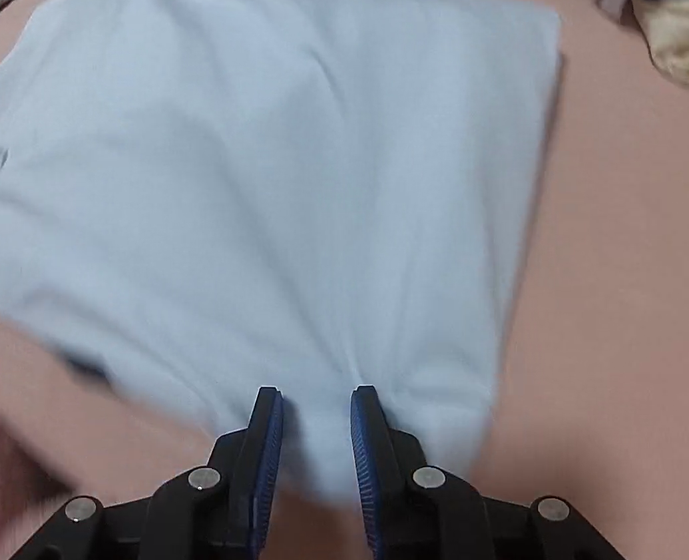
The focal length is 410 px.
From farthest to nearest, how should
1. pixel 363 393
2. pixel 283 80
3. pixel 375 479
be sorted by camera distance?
1. pixel 283 80
2. pixel 363 393
3. pixel 375 479

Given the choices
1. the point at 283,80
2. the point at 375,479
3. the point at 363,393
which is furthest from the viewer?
the point at 283,80

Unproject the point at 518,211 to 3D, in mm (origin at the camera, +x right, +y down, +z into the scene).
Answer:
(57, -22, 125)

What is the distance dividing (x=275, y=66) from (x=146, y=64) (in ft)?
0.219

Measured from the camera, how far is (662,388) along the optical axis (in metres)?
0.122

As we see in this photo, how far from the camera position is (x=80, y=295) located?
0.126 m

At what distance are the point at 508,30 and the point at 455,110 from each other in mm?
62

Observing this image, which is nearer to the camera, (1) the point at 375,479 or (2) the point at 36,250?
(1) the point at 375,479

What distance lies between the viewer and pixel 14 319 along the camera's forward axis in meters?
0.131

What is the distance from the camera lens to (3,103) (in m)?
0.177

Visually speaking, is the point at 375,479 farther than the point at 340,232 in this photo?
No

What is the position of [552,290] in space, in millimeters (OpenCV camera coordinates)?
(76, 4, 137)

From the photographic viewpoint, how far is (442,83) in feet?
0.435

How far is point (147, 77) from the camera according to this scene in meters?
0.154

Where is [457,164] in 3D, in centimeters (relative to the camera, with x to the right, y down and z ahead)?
(3.5, -3.6, 12.2)

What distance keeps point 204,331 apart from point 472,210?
0.089 metres

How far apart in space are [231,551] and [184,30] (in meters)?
0.204

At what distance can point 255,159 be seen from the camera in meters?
0.135

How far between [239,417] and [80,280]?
0.078m

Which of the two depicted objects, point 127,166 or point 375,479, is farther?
point 127,166

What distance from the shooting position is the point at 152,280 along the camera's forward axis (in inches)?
4.92

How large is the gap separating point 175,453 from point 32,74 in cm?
24.0

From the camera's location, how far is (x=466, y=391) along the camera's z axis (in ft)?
0.360
